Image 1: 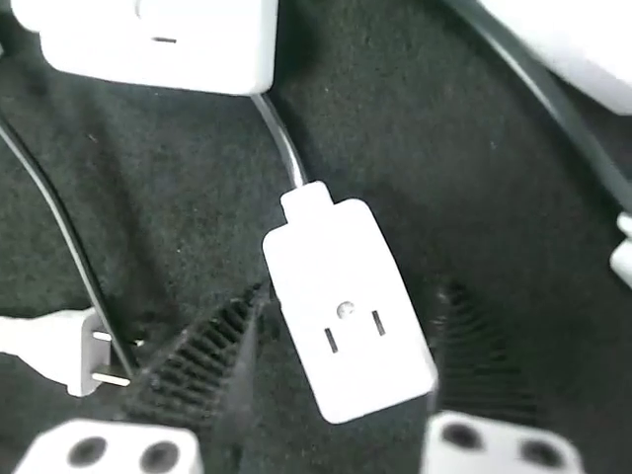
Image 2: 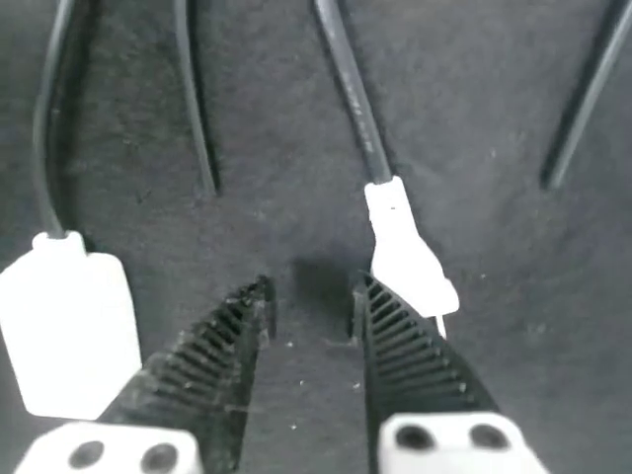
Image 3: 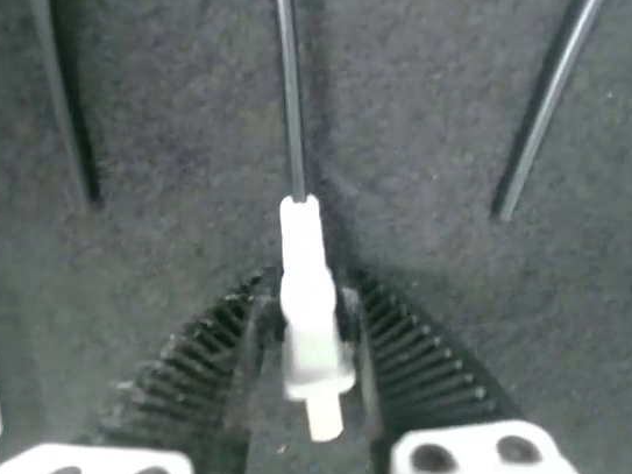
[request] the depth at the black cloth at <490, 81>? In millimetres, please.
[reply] Approx. 104 millimetres.
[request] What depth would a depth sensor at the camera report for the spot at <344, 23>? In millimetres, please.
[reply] Approx. 100 millimetres.
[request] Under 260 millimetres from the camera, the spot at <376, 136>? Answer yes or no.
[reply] Yes.
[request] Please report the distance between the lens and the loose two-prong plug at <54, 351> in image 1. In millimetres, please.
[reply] Approx. 123 millimetres.
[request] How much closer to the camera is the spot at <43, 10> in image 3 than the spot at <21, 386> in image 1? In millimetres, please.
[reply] 39 millimetres.
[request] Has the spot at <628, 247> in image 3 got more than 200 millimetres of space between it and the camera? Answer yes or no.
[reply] No.
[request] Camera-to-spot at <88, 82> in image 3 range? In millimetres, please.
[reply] Approx. 105 millimetres.
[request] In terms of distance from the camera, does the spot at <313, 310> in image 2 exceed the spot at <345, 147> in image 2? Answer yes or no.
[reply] Yes.
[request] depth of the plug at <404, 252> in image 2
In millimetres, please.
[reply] Approx. 129 millimetres.
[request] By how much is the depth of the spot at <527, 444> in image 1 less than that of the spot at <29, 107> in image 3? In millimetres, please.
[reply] 35 millimetres.
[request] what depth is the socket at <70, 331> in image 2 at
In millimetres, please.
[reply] Approx. 130 millimetres.
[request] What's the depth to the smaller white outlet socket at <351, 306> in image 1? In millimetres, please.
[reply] Approx. 106 millimetres.
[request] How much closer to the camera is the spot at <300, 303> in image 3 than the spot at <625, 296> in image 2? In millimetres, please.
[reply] 21 millimetres.
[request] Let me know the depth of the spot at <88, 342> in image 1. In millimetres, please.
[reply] Approx. 127 millimetres.
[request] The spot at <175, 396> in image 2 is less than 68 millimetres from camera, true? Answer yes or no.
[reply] No.
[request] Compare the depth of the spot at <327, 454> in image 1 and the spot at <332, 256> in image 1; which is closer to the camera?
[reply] The spot at <332, 256> in image 1.
